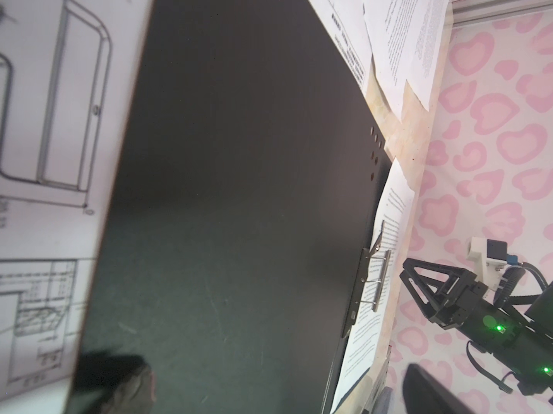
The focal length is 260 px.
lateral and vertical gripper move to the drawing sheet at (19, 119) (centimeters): left: 6 and up: 8
